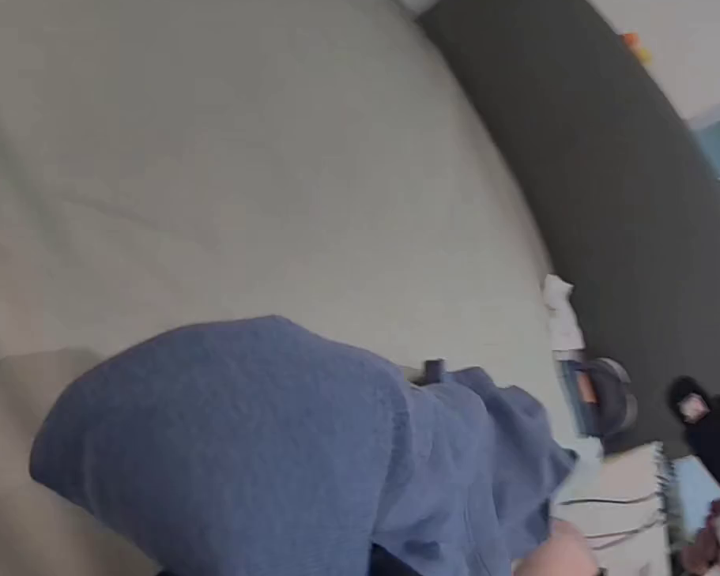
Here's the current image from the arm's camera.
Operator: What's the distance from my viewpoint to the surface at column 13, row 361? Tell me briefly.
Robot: 11.3 centimeters from the camera.
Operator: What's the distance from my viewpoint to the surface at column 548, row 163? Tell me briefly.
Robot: 107.5 centimeters from the camera.
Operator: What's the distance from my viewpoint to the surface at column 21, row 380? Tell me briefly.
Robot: 11.3 centimeters from the camera.
